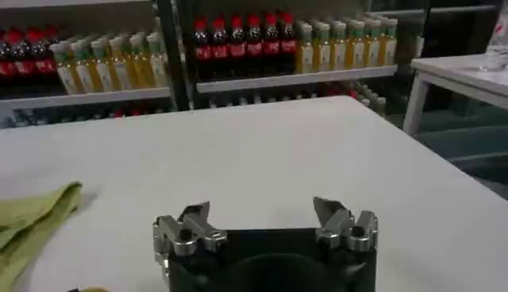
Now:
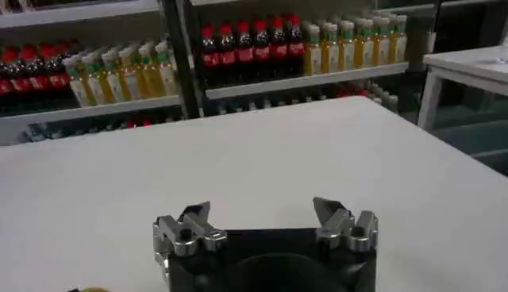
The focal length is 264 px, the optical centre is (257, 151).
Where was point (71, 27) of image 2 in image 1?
[60, 12]
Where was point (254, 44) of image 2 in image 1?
[246, 39]
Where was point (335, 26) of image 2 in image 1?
[327, 26]
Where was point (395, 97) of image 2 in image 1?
[383, 99]
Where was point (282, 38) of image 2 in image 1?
[275, 35]
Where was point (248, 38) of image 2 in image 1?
[241, 33]
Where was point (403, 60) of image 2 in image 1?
[392, 63]
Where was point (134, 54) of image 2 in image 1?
[125, 43]
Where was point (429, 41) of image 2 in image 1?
[417, 46]
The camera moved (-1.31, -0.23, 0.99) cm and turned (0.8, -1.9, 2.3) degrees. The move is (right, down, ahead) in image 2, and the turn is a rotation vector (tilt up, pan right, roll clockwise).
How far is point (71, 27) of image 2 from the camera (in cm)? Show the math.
Match in image 1: (60, 12)
Lens distortion: small
With the camera's turn undone = (60, 12) rotated by (-0.8, 1.9, -2.3) degrees = (69, 27)
Shift in x = 69 - 71 = -2 px, too small to triangulate
Depth by eye ≈ 121.6 cm
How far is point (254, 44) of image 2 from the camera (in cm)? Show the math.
Match in image 1: (246, 39)
Lens distortion: small
With the camera's turn undone = (246, 39) rotated by (-0.8, 1.9, -2.3) degrees = (250, 44)
Shift in x = 250 - 254 = -4 px, too small to triangulate
Depth by eye ≈ 107.1 cm
